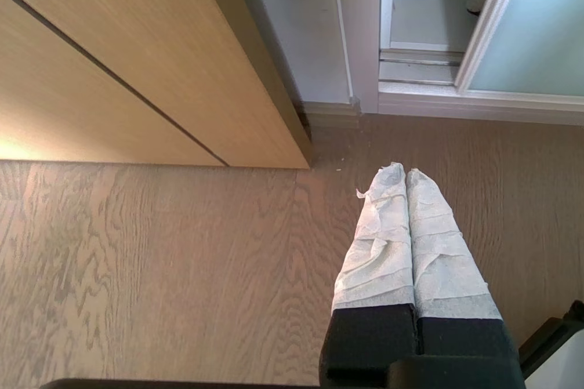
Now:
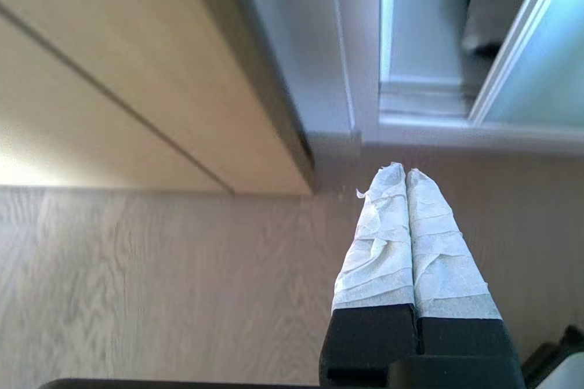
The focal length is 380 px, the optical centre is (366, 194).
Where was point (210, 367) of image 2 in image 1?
[206, 343]
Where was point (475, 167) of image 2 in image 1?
[479, 139]
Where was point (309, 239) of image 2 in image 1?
[307, 213]
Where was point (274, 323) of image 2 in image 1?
[270, 299]
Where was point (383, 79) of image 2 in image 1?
[383, 46]
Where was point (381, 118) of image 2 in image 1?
[380, 87]
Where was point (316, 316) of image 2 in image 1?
[314, 292]
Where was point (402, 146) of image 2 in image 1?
[402, 117]
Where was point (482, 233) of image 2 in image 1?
[485, 207]
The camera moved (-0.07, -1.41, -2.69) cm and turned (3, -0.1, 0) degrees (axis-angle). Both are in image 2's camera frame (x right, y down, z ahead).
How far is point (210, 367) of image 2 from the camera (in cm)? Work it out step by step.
In image 1: (206, 343)
Lens distortion: small
Corrected for the turn = (206, 343) rotated by (-3, 0.1, 0) degrees = (203, 366)
Disparity in x = 203 - 210 = -7 px, too small to triangulate
Estimated depth ≈ 68.3 cm
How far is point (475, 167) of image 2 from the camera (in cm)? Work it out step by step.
In image 1: (479, 139)
Lens distortion: small
Corrected for the turn = (479, 139) rotated by (-3, 0.1, 0) degrees = (479, 159)
Disparity in y = 159 - 167 = -8 px, too small to triangulate
Estimated depth ≈ 79.4 cm
